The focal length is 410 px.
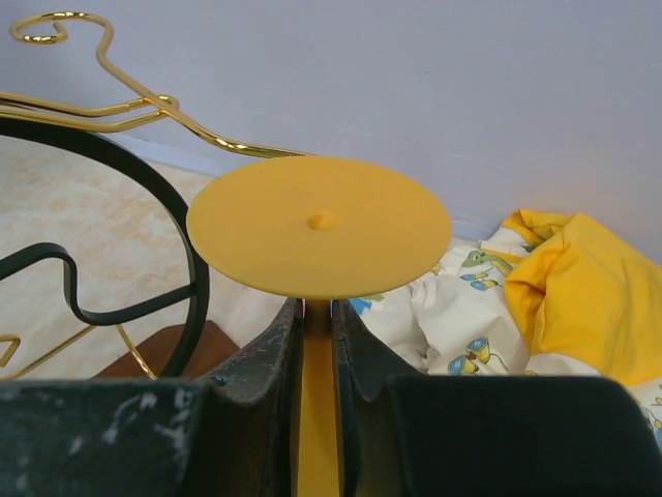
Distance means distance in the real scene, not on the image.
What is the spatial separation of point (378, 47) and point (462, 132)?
0.12 m

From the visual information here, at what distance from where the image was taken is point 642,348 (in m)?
0.30

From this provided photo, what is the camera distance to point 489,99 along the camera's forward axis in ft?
1.24

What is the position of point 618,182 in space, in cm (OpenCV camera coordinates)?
(27.6, -6.6, 38.5)

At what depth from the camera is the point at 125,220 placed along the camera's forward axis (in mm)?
486

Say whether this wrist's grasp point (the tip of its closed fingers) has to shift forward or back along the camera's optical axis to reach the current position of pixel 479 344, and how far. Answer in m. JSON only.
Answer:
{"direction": "forward", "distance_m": 0.175}

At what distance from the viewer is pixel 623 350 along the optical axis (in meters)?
0.29

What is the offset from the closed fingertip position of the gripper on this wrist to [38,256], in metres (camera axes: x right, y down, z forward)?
(-0.126, -0.018, 0.029)

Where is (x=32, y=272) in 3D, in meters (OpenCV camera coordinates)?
(-0.321, 0.023, 0.431)

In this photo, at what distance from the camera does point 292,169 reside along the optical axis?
0.13 metres

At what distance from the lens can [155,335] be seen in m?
0.37

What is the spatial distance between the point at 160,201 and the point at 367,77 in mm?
280

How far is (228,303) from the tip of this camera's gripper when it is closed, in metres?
0.28

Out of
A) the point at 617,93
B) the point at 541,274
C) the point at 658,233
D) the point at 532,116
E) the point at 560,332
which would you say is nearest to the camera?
the point at 560,332

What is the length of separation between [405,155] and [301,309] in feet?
1.17

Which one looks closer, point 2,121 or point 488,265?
point 2,121

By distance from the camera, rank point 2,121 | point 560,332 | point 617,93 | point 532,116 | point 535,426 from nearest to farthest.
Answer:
1. point 535,426
2. point 2,121
3. point 560,332
4. point 617,93
5. point 532,116

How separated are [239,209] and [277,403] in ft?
0.22

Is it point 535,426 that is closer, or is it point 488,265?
point 535,426

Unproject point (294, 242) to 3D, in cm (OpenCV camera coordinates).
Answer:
(-1.0, -0.2, 10.6)

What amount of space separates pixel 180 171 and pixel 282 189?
47.8 cm

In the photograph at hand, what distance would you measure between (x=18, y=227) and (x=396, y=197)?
1.731 ft

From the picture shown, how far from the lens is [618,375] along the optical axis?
293 millimetres

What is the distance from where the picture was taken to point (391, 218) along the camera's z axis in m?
0.12

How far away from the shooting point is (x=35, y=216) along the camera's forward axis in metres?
0.49

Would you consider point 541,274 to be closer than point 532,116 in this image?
Yes

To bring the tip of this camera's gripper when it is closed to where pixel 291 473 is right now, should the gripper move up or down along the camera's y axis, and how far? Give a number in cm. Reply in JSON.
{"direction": "down", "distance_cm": 2.6}
